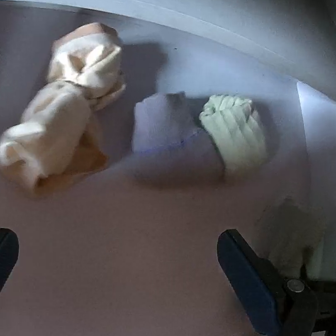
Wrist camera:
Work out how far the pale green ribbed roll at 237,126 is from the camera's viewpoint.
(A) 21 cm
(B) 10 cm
(A)
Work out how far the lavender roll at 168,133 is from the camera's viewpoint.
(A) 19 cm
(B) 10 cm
(A)
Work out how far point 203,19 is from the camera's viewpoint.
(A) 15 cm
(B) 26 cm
(A)
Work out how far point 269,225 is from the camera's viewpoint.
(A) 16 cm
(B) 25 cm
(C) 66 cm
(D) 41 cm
(B)
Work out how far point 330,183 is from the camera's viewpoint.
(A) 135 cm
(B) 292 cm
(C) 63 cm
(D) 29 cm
(D)
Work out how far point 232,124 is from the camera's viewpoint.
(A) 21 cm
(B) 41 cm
(A)
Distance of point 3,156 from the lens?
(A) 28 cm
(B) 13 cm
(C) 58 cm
(B)
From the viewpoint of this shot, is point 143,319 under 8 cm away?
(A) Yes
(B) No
(B)
